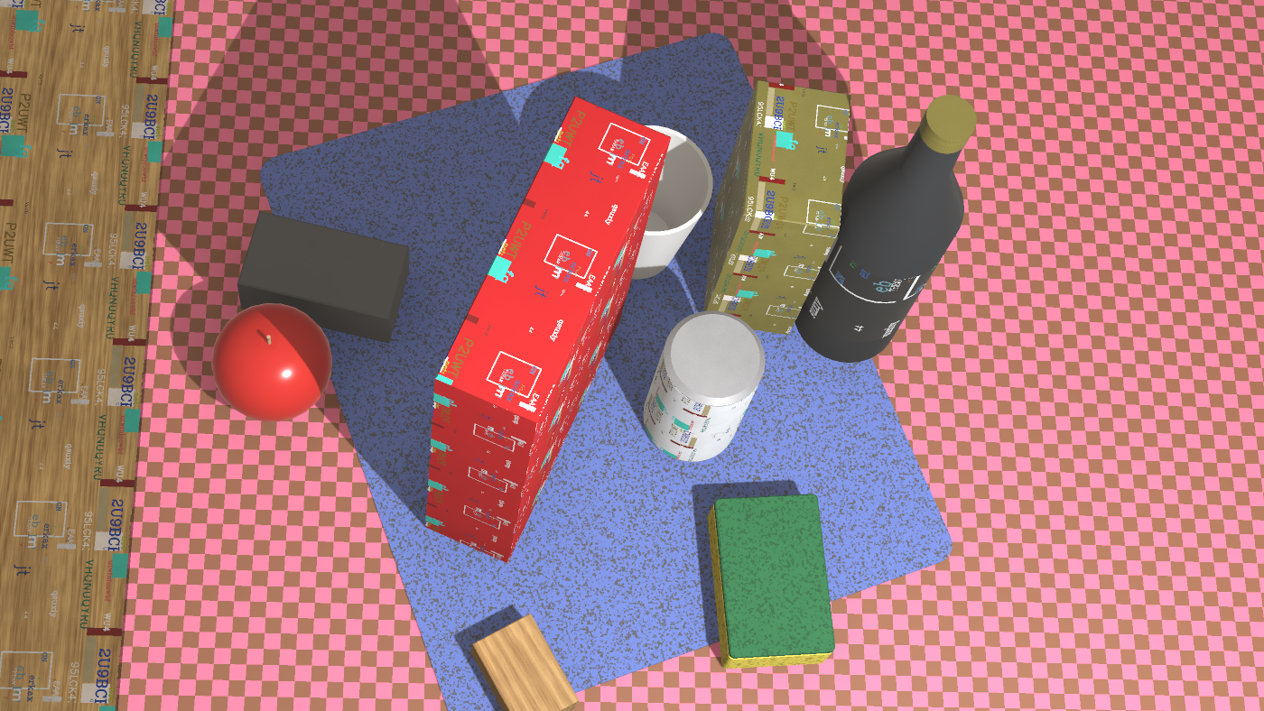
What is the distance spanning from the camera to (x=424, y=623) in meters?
1.38

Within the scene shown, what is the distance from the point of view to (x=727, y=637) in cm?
136.1

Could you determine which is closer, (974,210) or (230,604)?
(230,604)

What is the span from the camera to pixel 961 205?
51.71 inches

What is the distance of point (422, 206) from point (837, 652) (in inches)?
16.91

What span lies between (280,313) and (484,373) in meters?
0.28

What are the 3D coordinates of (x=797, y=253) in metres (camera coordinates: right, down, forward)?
(0.108, -0.066, 1.353)

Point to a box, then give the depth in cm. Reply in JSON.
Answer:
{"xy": [778, 205], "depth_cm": 131.4}

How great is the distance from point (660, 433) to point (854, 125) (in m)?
0.30

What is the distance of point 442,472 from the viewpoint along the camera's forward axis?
50.26 inches

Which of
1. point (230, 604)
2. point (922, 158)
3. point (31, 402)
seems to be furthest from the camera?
point (31, 402)

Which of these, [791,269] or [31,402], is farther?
[31,402]

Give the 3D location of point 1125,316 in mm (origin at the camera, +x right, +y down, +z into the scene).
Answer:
(360, -29, 1517)

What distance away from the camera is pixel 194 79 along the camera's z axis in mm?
1503

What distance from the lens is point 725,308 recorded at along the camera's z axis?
1448 mm

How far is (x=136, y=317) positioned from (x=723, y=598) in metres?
1.20

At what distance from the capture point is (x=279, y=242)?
141.3 cm

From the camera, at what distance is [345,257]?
1.41 metres
